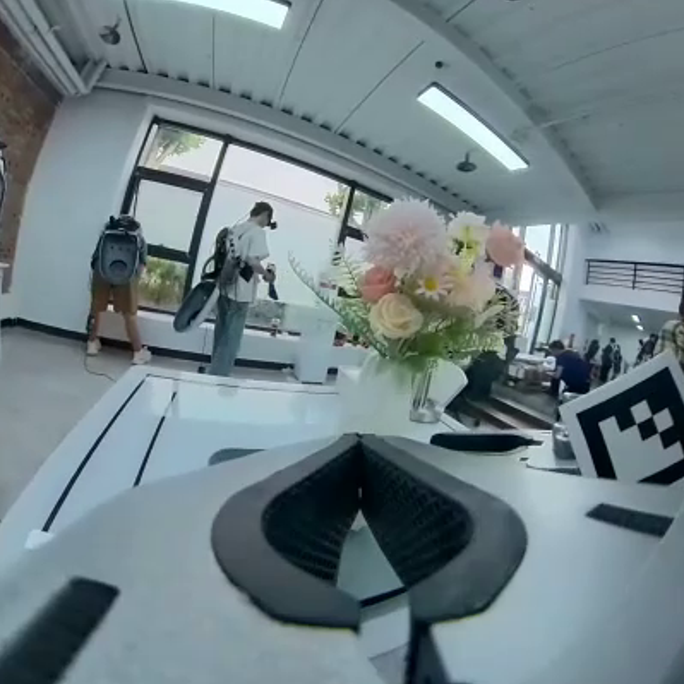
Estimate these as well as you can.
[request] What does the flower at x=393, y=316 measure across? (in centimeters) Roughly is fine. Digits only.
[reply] 4
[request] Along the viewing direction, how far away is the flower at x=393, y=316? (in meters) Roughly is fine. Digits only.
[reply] 0.21
